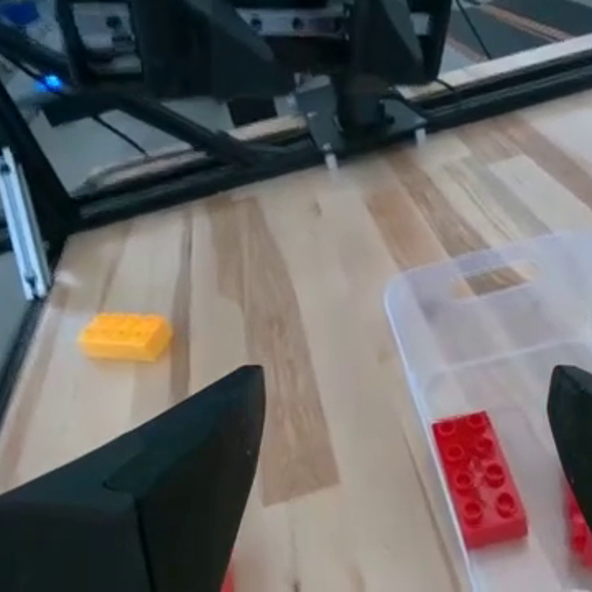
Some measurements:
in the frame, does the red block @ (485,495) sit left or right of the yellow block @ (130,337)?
right
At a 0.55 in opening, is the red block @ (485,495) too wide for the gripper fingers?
yes
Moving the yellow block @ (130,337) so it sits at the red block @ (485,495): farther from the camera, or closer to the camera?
closer
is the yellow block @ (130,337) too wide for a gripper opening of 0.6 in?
yes
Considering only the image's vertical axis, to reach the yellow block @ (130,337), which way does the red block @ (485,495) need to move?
up
